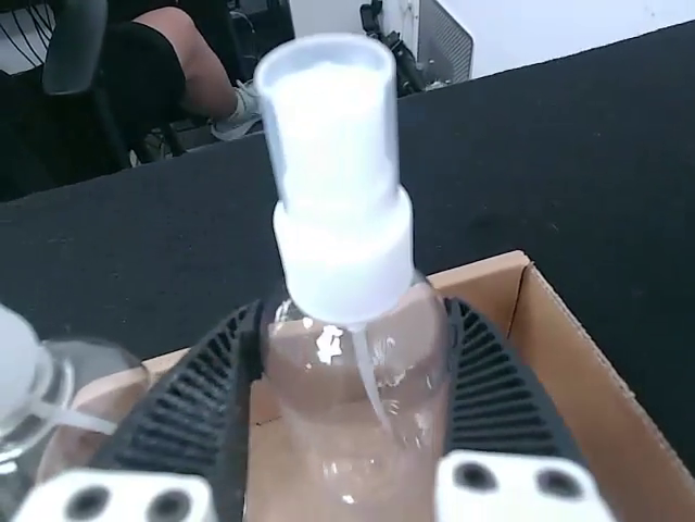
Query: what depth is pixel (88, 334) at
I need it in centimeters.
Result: 22.1 cm
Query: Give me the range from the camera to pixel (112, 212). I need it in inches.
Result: 10.7 in
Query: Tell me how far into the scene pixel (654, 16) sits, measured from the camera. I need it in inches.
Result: 20.1 in
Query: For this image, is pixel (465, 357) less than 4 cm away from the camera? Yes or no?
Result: No
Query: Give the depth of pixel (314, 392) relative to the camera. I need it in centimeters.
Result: 11.1 cm
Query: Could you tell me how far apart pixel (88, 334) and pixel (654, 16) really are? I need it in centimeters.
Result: 59.7 cm
